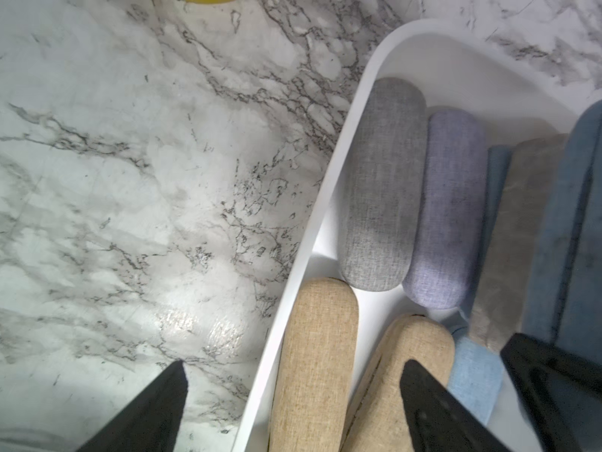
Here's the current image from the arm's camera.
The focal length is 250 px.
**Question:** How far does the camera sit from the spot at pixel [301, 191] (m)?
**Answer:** around 0.223 m

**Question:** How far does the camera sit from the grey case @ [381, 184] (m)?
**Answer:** around 0.196 m

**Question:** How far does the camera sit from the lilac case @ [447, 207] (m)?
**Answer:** around 0.208 m

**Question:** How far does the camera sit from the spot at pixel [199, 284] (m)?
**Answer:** around 0.209 m

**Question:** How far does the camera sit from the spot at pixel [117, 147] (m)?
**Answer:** around 0.189 m

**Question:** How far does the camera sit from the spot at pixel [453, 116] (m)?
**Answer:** around 0.213 m

